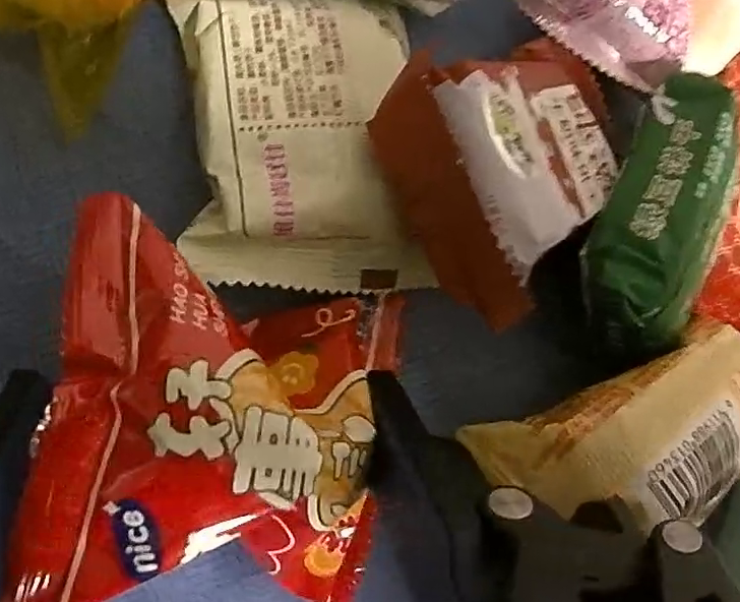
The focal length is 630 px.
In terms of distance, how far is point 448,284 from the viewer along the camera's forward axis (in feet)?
0.414

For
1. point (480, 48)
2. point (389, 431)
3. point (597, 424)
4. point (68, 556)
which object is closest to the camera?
point (68, 556)

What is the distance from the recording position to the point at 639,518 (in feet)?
0.393

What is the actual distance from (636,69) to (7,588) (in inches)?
7.39

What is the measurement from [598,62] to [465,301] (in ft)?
0.280

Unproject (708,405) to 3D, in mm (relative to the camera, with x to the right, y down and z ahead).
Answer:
(83, 27, 134)

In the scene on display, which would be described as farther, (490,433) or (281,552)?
(490,433)

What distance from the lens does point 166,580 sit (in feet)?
0.421

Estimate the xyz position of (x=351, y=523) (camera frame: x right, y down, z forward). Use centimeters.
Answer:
(-0.2, 4.6, 12.5)

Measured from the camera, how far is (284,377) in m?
0.119

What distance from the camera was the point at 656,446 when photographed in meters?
0.126

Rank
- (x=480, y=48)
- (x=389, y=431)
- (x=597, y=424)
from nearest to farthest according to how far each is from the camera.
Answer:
(x=389, y=431) → (x=597, y=424) → (x=480, y=48)

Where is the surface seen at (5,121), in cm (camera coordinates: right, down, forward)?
(-8.3, -4.1, 12.1)

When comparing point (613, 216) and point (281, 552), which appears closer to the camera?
point (281, 552)

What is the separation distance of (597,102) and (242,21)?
97mm

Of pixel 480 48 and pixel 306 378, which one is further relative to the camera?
pixel 480 48

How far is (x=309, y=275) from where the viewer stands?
0.129 m

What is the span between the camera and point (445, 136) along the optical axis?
11.3 centimetres

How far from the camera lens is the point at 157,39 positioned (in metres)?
0.134

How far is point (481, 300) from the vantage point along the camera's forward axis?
12.1 cm

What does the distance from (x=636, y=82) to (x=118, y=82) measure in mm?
140

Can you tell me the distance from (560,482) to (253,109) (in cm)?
10.3

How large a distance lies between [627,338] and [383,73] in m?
0.085
